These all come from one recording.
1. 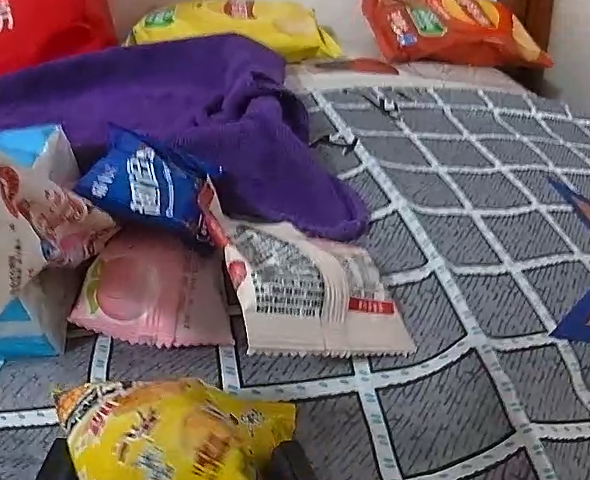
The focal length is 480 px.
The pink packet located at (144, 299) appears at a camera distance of 0.15m.
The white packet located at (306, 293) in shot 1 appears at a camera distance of 0.14m.
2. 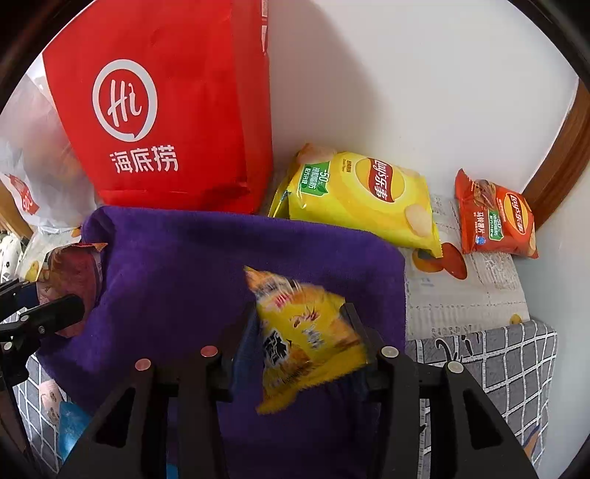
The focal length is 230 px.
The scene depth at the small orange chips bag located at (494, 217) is 0.22m.
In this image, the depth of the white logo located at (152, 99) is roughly 0.12m.
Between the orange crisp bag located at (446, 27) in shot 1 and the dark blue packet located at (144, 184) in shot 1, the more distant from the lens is the orange crisp bag.
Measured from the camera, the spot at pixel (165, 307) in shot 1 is 0.15m away.
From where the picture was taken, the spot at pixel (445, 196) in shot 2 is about 0.30m away.
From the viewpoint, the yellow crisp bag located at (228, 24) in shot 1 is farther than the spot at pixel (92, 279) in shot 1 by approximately 0.24m.
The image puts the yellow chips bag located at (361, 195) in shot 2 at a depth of 0.22m.
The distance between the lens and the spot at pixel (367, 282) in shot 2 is 0.18m.
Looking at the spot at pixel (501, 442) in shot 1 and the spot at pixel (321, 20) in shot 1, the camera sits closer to the spot at pixel (501, 442) in shot 1.
